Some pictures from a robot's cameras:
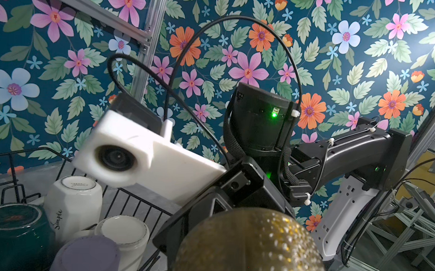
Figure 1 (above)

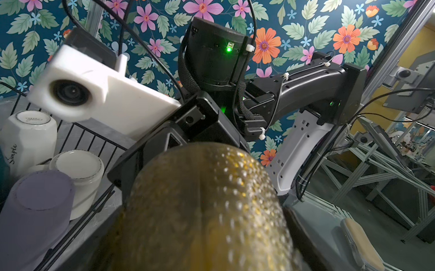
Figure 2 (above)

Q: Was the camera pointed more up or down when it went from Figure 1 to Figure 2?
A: down
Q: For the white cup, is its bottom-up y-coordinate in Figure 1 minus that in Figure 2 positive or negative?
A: negative
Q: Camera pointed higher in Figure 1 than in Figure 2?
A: yes
